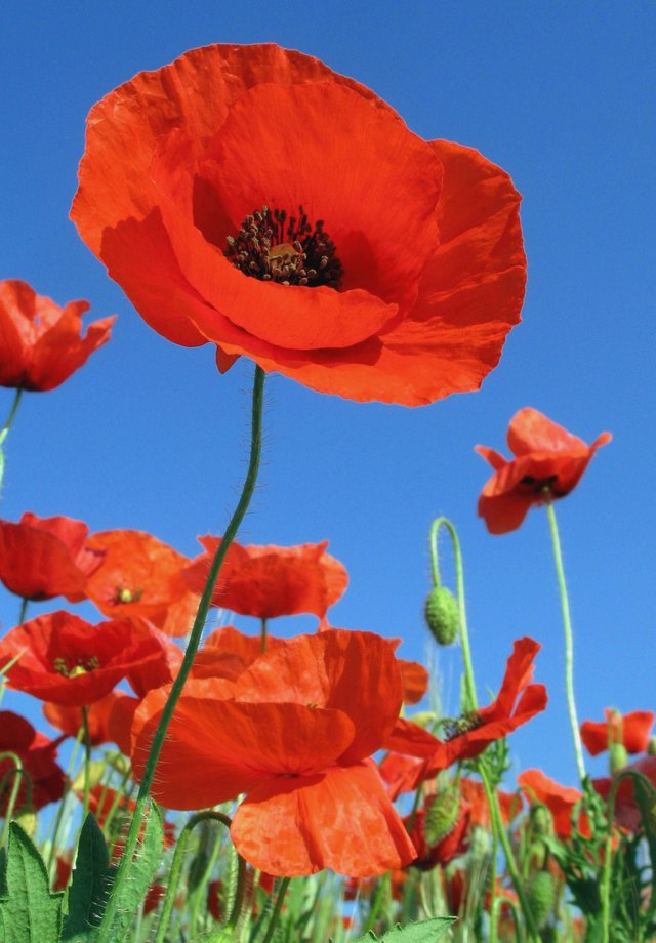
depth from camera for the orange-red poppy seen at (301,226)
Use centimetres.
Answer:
about 27.8 cm
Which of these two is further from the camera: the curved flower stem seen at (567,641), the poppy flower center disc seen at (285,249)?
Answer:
the curved flower stem
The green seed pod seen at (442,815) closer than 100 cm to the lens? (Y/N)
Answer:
Y
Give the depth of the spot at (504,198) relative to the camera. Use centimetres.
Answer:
about 27.0 cm
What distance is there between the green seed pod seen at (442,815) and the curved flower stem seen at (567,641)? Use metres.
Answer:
about 0.129 m
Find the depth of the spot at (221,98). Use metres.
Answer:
about 0.272 m
